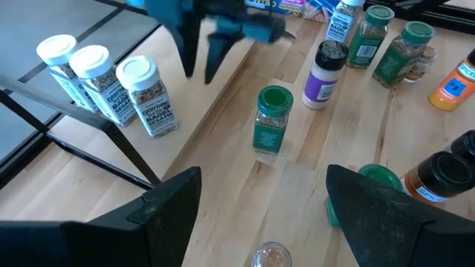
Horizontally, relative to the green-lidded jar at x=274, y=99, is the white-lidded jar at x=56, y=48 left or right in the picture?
left

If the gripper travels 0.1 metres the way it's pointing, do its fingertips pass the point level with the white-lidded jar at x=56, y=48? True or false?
false

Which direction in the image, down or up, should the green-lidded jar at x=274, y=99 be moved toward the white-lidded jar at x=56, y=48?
up

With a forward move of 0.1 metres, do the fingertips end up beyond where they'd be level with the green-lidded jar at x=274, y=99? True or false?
false

